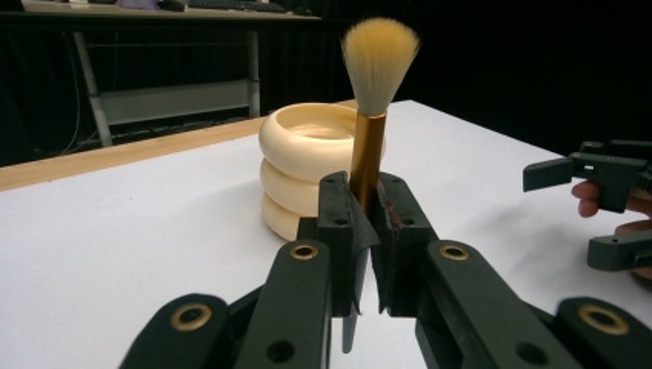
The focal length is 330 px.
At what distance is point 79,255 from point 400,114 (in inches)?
19.75

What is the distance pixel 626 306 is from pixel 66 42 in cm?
169.4

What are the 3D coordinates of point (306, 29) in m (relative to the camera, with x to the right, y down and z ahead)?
(-0.068, -0.587, 1.265)

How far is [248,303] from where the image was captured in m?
0.066

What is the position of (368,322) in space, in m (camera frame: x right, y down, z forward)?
(0.030, 0.094, 0.227)

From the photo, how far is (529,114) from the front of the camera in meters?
0.967

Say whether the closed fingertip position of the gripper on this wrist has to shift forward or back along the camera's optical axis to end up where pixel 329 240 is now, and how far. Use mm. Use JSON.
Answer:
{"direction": "back", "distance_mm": 34}

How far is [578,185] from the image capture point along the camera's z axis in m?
0.279

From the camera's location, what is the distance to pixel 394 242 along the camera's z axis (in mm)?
79

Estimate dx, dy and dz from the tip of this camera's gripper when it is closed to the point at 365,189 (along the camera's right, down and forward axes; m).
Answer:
(0.002, -0.005, -0.011)

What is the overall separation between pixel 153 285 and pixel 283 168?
0.410 feet

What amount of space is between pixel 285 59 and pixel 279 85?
0.546ft

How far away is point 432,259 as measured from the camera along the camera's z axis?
0.231 feet

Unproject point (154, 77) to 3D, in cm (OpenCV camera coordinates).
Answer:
(-76.3, -47.8, 148.6)

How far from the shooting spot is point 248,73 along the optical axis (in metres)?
1.738

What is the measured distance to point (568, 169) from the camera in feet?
0.919

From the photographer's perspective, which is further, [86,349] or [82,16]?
[82,16]

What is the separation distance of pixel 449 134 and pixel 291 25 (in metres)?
0.906

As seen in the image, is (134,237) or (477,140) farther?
(477,140)

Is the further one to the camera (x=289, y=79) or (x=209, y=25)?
(x=289, y=79)

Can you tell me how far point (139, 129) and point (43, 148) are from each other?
46.6 centimetres

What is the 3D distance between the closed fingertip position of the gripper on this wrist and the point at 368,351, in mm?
138

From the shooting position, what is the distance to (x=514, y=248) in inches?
12.02

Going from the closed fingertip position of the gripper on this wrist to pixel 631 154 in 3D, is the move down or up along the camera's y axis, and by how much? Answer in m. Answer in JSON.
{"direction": "up", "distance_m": 0.030}

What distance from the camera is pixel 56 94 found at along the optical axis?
1339 mm

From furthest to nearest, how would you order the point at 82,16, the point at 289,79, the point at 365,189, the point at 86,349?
the point at 289,79
the point at 82,16
the point at 86,349
the point at 365,189

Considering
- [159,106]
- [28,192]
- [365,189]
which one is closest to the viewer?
[365,189]
